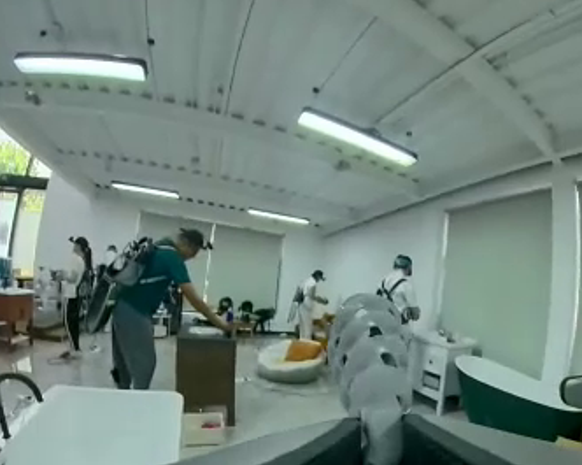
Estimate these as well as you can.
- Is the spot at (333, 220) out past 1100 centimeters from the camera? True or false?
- False
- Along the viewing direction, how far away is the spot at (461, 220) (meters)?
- 3.057 meters
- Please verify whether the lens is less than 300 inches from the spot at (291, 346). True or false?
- True
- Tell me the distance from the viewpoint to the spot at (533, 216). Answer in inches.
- 82.4 inches
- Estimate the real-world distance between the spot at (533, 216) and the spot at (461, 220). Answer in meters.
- 1.014 meters
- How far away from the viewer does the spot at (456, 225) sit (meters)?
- 3.120 meters
